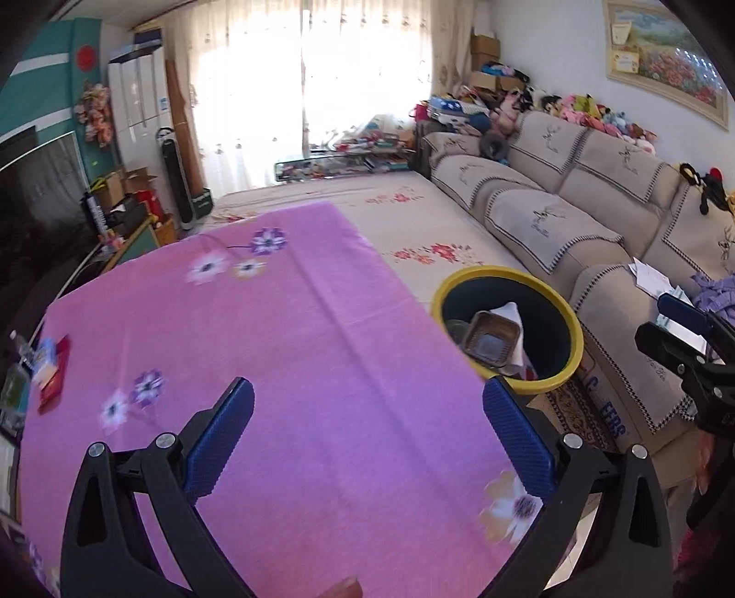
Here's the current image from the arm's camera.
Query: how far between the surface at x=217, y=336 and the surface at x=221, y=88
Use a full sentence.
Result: The distance separating the surface at x=217, y=336 and the surface at x=221, y=88 is roughly 2.73m.
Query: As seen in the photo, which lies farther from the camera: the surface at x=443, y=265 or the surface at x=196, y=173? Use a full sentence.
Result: For the surface at x=443, y=265 versus the surface at x=196, y=173, the deeper object is the surface at x=196, y=173.
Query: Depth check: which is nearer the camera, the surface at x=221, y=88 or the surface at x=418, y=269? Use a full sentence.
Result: Out of the surface at x=221, y=88 and the surface at x=418, y=269, closest to the camera is the surface at x=418, y=269.
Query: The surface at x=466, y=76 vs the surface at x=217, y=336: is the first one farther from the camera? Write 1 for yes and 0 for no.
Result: 1
